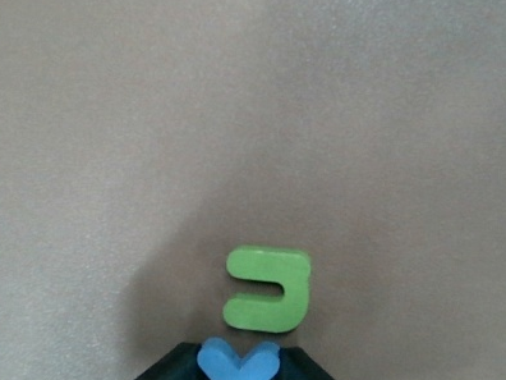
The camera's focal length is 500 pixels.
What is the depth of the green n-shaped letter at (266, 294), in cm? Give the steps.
Physical span: about 2.4 cm
Edge pixels: (264, 330), (270, 247)
Span in the image = sqrt((270 - 264)^2 + (330 - 247)^2) = 83 px
Depth = focal length * physical span / span in the image = 500 * 2.4 / 83 = 14.5 cm
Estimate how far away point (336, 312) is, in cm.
14.6
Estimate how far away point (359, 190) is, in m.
0.143
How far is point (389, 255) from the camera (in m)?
0.143
